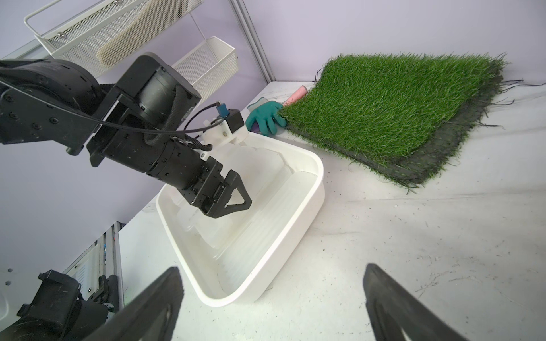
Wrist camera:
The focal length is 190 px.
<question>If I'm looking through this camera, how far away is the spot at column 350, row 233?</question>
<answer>28 cm.</answer>
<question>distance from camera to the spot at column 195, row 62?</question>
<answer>58 cm.</answer>
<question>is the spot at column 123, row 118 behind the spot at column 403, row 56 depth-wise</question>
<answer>No.</answer>
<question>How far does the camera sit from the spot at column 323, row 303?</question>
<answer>24 cm.</answer>
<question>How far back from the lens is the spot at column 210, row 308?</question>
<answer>30 cm.</answer>
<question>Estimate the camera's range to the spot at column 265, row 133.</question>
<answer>52 cm.</answer>
